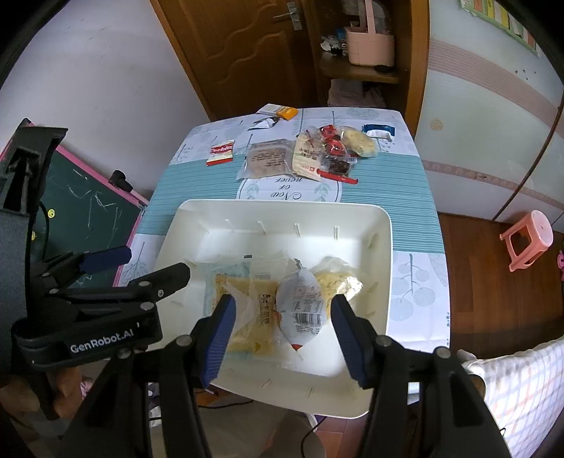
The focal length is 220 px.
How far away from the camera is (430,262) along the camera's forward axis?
283 mm

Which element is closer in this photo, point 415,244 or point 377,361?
point 377,361

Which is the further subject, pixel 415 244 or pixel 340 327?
pixel 415 244

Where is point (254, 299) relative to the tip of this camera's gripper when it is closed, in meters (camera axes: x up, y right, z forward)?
(-0.037, -0.038, 0.144)

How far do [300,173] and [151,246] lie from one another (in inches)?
14.10

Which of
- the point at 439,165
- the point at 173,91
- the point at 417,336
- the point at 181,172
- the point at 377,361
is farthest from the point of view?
the point at 173,91

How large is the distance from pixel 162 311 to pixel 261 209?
22.7 centimetres

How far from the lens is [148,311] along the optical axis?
0.086 m

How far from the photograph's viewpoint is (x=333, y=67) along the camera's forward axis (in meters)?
0.589

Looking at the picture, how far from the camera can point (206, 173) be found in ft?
1.589

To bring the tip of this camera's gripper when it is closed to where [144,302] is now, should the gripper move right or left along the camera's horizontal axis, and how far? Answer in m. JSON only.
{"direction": "left", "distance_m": 0.079}

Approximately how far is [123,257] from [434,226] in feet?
1.456

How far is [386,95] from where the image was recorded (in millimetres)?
740

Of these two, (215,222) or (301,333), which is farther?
(215,222)

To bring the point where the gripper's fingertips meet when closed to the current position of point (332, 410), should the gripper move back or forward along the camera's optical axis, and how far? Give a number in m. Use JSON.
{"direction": "forward", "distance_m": 0.041}

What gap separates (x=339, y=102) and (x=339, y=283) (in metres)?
0.926

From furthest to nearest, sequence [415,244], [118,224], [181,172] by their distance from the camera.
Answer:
1. [118,224]
2. [181,172]
3. [415,244]

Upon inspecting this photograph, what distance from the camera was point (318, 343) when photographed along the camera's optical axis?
10.71 inches

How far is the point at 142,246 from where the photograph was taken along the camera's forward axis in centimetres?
43.0

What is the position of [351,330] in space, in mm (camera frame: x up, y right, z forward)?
(-40, 31, 88)

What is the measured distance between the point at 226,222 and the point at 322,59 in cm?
83.4

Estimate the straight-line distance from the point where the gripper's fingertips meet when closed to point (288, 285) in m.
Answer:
0.111

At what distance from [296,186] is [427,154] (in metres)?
0.694

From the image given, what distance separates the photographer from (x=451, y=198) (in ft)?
2.854

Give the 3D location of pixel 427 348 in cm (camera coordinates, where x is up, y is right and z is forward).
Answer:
(-15.1, 20.6, 23.0)

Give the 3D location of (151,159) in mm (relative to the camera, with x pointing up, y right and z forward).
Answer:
(477, -756, 1007)

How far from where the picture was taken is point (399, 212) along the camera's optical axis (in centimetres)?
33.3
